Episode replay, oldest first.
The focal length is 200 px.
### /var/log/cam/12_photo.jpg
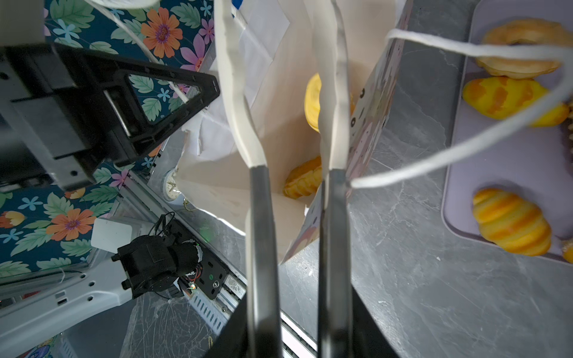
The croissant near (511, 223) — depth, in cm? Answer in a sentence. The camera sees the croissant near (511, 223) at a depth of 25.7 cm.
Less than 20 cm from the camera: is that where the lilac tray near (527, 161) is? no
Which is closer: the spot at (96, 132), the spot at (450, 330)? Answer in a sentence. Between the spot at (96, 132) and the spot at (450, 330), the one closer to the camera is the spot at (96, 132).
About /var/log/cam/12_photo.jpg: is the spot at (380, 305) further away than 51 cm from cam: no
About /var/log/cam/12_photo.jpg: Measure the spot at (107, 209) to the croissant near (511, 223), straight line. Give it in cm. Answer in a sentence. Measured in 3D, the distance from the spot at (107, 209) to the croissant near (511, 223) is 87.8 cm.
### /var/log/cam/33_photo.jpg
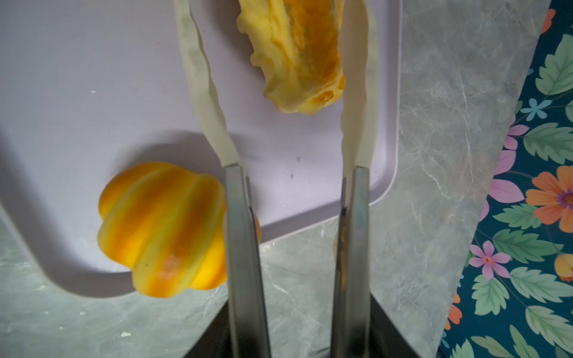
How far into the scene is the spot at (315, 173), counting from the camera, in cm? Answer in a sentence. The camera is separated from the spot at (315, 173) by 18.1 cm.
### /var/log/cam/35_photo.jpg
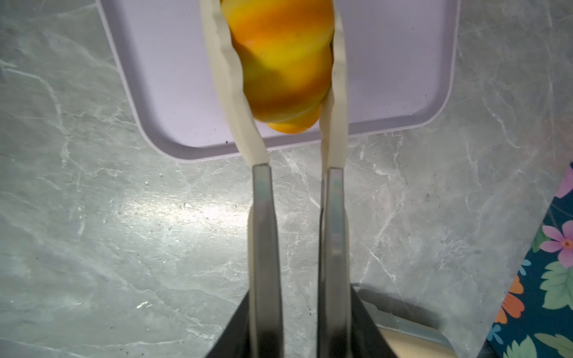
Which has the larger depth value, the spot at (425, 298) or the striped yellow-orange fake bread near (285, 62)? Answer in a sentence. Between the spot at (425, 298) and the striped yellow-orange fake bread near (285, 62), the more distant from the lens is the spot at (425, 298).
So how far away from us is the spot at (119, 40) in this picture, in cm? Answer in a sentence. The camera is separated from the spot at (119, 40) by 14.1 cm.
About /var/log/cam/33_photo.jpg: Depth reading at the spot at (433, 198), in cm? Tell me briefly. The depth of the spot at (433, 198) is 26.0 cm.
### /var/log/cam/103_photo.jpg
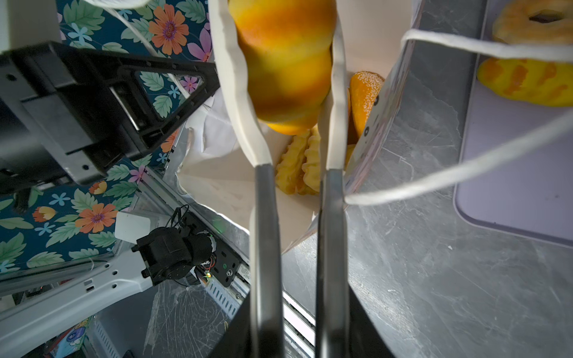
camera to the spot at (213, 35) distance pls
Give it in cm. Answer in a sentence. From the lens, the spot at (213, 35) is about 8.3 cm away.
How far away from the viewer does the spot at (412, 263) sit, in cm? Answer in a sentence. The z-distance from the camera to the spot at (412, 263) is 33.1 cm.
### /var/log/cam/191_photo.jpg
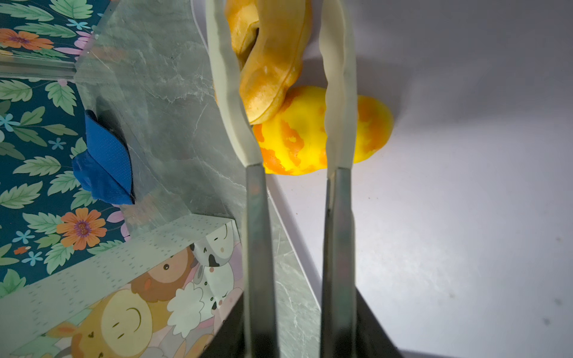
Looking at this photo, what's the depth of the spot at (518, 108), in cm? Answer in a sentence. From where the picture was taken, the spot at (518, 108) is about 10.5 cm away.
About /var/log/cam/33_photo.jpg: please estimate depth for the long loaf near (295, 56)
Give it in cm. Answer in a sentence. The camera's distance to the long loaf near (295, 56) comes out to 10.7 cm.
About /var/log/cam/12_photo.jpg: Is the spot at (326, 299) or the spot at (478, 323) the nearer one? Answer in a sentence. In the depth comparison of the spot at (326, 299) and the spot at (478, 323), the closer one is the spot at (326, 299).
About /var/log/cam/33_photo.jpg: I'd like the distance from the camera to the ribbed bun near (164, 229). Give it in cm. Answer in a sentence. The estimated depth of the ribbed bun near (164, 229) from the camera is 9.7 cm.
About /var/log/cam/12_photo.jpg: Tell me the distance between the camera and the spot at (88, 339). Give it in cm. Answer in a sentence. Along the camera's viewing axis, the spot at (88, 339) is 53.0 cm out.
